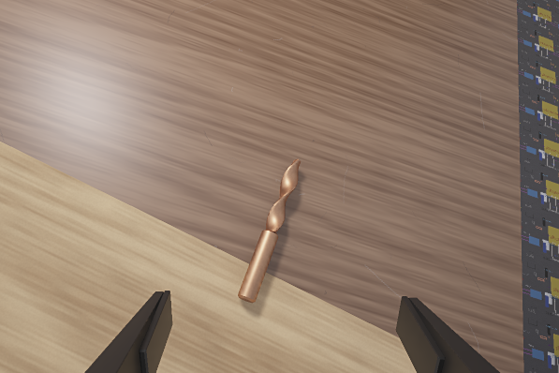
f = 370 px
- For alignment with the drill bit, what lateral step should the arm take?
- 0.005 m to the left.
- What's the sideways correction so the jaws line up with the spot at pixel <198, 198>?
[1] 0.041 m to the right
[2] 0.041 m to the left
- [2]
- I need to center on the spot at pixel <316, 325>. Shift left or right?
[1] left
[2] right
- [2]
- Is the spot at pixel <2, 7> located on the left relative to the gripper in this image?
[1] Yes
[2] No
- [1]
